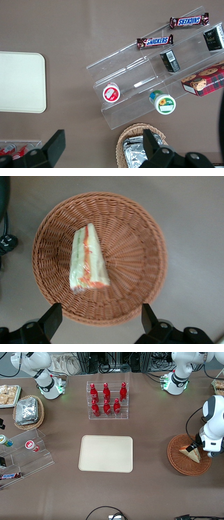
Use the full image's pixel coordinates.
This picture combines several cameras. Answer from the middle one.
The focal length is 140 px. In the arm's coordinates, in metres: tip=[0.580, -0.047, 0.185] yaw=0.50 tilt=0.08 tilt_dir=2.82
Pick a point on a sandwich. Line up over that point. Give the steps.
Sandwich: at (86, 260)
Where the gripper would land: (110, 278)
Error right in the image ≈ -0.036 m
Error up in the image ≈ 0.047 m
Image right, in the arm's axes = (cos(yaw), sin(yaw)) = (cos(0.50), sin(0.50)) = (0.878, 0.479)
Image up, in the arm's axes = (-sin(yaw), cos(yaw)) = (-0.479, 0.878)
Move = error right × image right + error up × image up = -0.036 × (0.878, 0.479) + 0.047 × (-0.479, 0.878) = (-0.054, 0.024) m
New position = tip + move = (0.580, -0.047) + (-0.054, 0.024) = (0.526, -0.023) m
Length of the move = √((-0.054)² + 0.024²) = 0.059 m
Lined up already (within 0.02 m)? 0.059 ≥ 0.02, so no
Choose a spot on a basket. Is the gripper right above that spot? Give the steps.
Basket: at (140, 239)
Where the gripper would land: (110, 278)
Error right in the image ≈ 0.069 m
Error up in the image ≈ 0.087 m
Image right, in the arm's axes = (cos(yaw), sin(yaw)) = (cos(0.50), sin(0.50)) = (0.878, 0.479)
Image up, in the arm's axes = (-sin(yaw), cos(yaw)) = (-0.479, 0.878)
Move = error right × image right + error up × image up = 0.069 × (0.878, 0.479) + 0.087 × (-0.479, 0.878) = (0.019, 0.109) m
New position = tip + move = (0.580, -0.047) + (0.019, 0.109) = (0.599, 0.062) m
Length of the move = √(0.019² + 0.109²) = 0.111 m
Lined up (within 0.02 m)? 0.111 ≥ 0.02, so no
